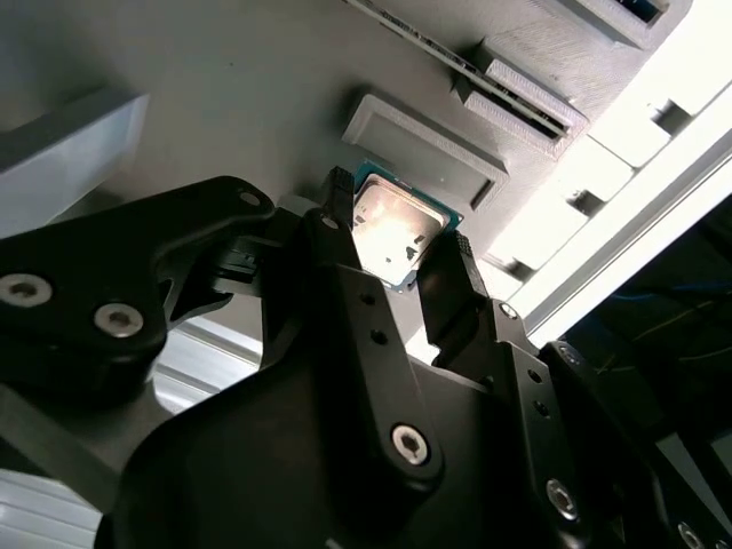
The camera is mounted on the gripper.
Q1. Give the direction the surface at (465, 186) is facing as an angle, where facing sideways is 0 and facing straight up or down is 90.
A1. 77°.

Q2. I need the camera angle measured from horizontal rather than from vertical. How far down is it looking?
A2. 52°.

